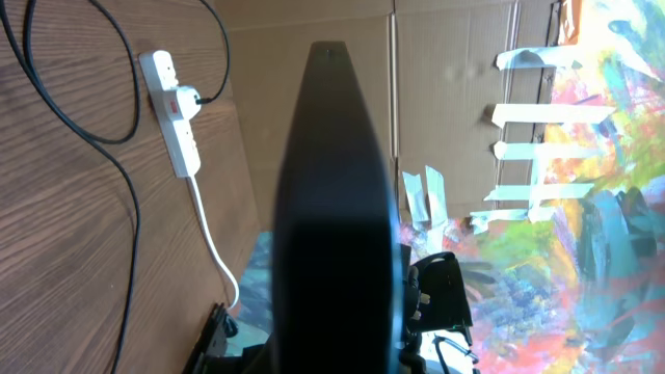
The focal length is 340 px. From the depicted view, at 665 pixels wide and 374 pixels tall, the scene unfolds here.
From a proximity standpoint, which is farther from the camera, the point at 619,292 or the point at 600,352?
the point at 600,352

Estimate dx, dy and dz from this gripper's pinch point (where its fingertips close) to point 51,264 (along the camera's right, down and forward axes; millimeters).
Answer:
(-280, 43, 238)

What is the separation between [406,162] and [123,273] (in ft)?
2.53

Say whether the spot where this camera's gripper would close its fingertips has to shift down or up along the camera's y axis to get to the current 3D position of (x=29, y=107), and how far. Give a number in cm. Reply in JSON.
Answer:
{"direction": "up", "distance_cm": 11.1}

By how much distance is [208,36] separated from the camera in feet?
2.57

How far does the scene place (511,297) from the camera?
1.22m

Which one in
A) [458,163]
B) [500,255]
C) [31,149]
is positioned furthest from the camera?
[500,255]

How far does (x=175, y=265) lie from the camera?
0.56 meters

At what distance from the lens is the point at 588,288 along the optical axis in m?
1.19

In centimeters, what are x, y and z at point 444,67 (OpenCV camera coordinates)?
(29.4, -32.0, 89.3)

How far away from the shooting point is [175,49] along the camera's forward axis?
2.034 ft

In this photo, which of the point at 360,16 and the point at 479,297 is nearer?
the point at 360,16

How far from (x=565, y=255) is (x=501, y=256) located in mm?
219

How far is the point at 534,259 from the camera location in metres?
1.15

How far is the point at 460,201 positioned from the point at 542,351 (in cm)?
79.9

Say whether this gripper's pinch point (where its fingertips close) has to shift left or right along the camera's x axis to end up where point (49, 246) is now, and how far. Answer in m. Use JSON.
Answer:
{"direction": "left", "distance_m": 0.281}

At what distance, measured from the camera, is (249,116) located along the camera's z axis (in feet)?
3.16

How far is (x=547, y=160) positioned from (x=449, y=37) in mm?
475

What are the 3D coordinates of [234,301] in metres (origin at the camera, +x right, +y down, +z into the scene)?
(-0.232, 0.267, 0.786)

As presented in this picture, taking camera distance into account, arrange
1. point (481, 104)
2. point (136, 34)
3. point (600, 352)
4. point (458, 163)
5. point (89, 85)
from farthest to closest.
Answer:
point (600, 352), point (458, 163), point (481, 104), point (136, 34), point (89, 85)

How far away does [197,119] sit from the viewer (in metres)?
0.70

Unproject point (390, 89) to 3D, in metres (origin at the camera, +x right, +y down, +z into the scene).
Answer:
(0.154, -0.266, 0.918)

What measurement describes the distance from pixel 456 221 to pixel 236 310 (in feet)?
2.33

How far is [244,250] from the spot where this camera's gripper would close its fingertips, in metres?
0.87

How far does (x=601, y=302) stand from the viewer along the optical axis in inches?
47.88

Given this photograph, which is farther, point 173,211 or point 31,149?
point 173,211

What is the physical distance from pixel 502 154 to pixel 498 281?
0.48 metres
